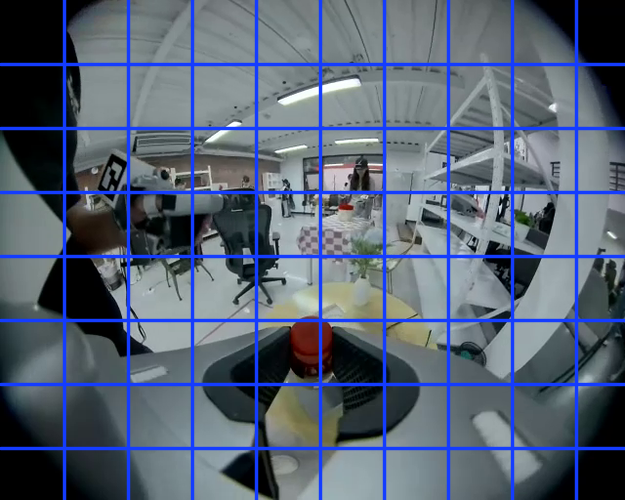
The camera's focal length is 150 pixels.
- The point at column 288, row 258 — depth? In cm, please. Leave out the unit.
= 261
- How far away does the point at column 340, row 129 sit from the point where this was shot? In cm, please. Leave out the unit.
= 316
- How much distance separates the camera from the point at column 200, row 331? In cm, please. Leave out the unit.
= 115
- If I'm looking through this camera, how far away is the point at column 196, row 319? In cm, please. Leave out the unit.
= 128
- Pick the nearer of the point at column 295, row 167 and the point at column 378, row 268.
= point at column 378, row 268
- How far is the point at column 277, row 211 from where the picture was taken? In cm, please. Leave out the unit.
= 578
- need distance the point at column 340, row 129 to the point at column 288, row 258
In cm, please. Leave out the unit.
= 356
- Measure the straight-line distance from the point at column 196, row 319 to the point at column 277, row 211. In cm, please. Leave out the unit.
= 513
